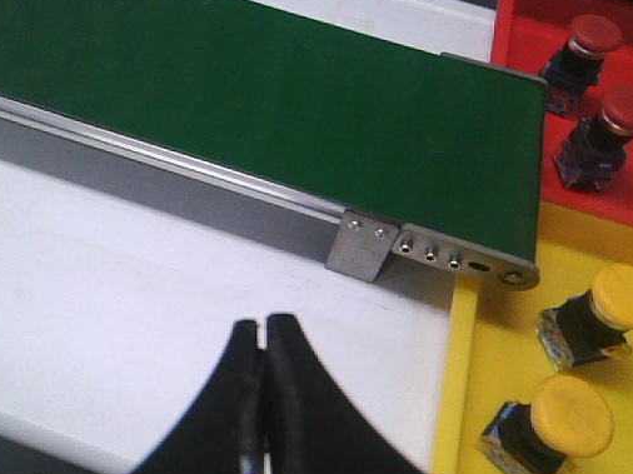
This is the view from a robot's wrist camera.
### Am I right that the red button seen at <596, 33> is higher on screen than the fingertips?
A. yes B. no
A.

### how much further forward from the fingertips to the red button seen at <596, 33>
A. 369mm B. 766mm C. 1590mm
A.

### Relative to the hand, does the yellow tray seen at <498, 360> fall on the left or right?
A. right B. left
A.

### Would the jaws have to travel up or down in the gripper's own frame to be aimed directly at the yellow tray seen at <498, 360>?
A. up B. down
B.

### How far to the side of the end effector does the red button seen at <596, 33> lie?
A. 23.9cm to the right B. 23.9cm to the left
A.

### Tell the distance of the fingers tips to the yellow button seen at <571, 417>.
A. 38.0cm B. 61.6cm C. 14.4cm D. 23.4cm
D.

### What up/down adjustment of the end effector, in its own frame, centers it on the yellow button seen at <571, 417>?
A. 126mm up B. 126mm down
B.

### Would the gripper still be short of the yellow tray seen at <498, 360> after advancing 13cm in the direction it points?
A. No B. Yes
B.

